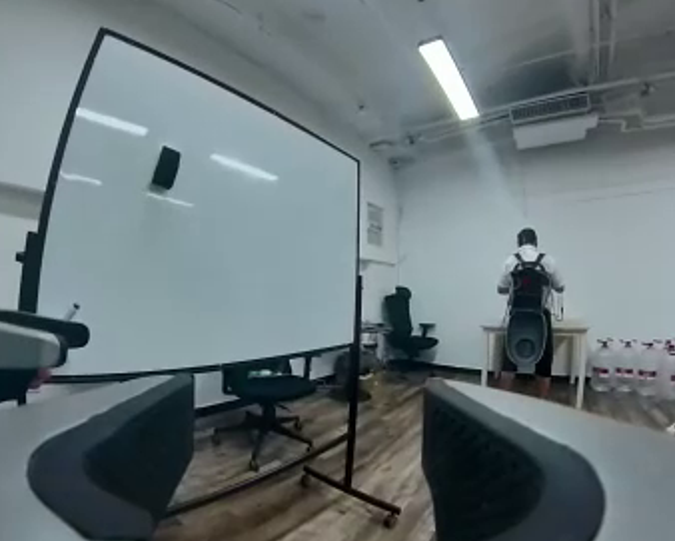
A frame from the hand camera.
<question>Point to an office chair, then give the depth in feet.</question>
<answer>[266, 396], 6 ft</answer>
<question>Can you tell if the point at [252, 242] is closer to the camera than the backpack? Yes or no?</question>
<answer>Yes.</answer>
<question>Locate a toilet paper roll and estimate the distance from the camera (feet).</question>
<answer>Not in this picture.</answer>
<question>How far is the point at [332, 18] beyond the point at [288, 512] as seen from the camera? Answer in feet. Roughly is fine. Digits only.</question>
<answer>3</answer>
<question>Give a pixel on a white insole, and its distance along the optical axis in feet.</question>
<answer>Not in view.</answer>
